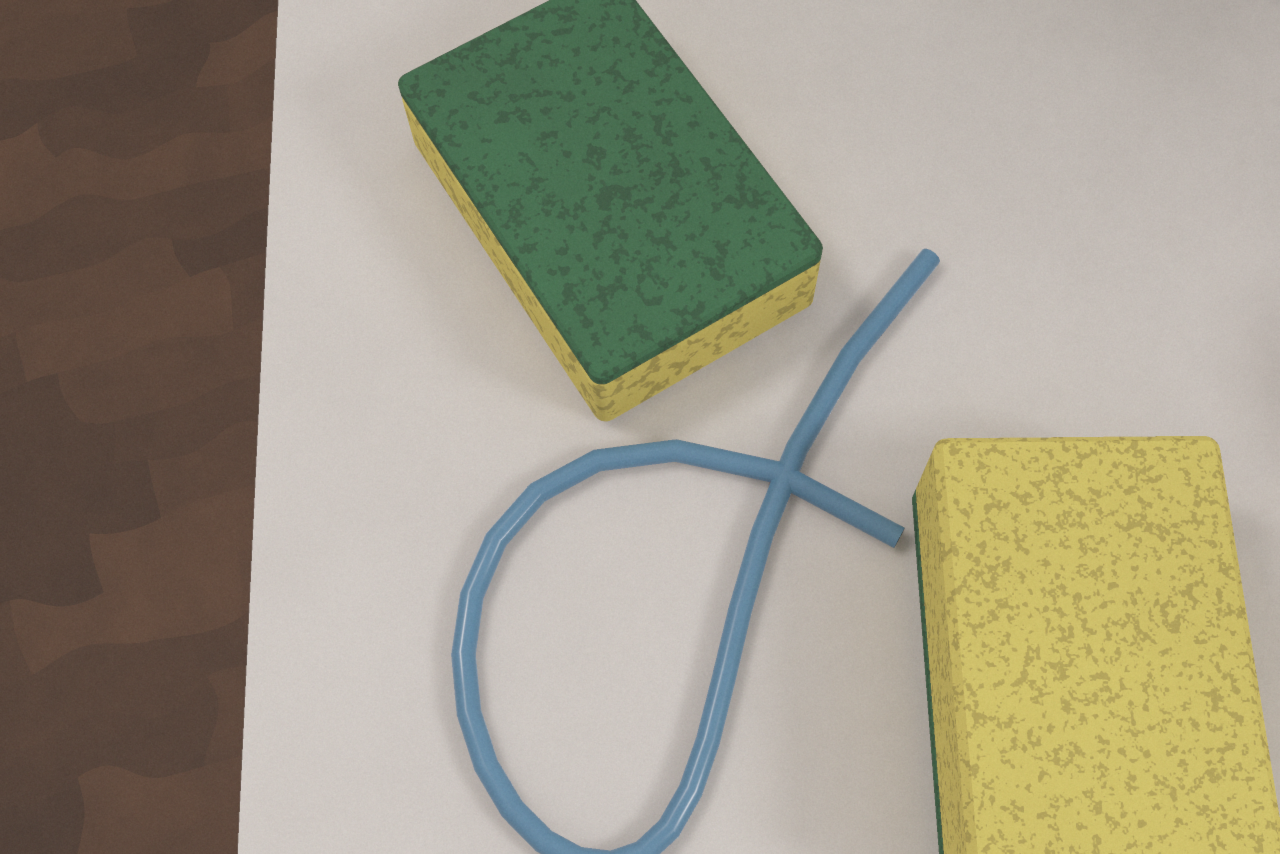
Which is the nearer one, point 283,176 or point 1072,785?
point 1072,785

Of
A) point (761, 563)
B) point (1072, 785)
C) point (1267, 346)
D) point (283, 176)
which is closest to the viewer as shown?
point (1072, 785)

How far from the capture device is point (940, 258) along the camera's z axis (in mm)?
429

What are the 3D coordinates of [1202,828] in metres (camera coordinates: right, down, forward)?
(0.124, 0.088, 0.330)

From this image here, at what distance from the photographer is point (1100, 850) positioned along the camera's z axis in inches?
12.94

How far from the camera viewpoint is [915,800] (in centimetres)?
37.1

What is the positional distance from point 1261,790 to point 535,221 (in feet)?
0.736

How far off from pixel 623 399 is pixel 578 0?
0.386 ft

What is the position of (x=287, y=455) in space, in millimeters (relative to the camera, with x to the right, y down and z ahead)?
(-96, 8, 410)

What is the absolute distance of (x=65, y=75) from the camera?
1379 millimetres

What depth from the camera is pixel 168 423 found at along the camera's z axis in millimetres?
1243

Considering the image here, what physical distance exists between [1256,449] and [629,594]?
174 millimetres

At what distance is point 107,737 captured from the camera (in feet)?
3.755

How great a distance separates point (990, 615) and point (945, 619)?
0.011m

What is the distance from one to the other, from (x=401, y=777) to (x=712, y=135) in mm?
188

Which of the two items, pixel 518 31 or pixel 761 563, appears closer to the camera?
pixel 761 563

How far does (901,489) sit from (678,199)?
3.86 inches

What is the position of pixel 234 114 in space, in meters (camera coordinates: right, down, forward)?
(-0.367, -0.283, 1.359)

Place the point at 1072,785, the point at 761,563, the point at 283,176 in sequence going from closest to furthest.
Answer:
the point at 1072,785
the point at 761,563
the point at 283,176

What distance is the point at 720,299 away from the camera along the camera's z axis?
15.36 inches

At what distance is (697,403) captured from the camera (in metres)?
0.413

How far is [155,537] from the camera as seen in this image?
1.205 m
